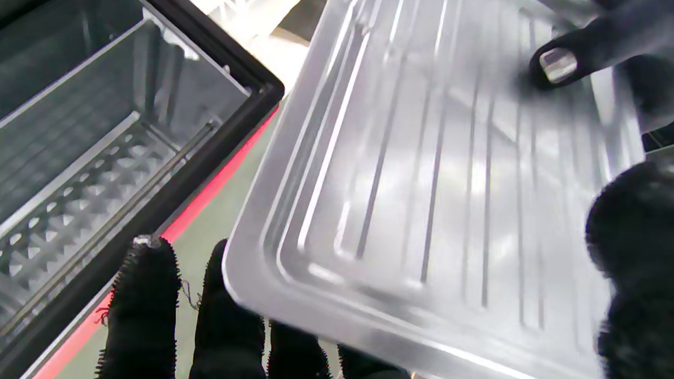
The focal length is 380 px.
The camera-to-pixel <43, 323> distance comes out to 18.0 cm.
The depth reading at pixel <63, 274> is 34.4 cm.
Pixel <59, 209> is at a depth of 35.3 cm.
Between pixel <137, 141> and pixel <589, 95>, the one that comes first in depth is pixel <589, 95>.
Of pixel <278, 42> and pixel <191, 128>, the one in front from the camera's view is pixel <191, 128>.
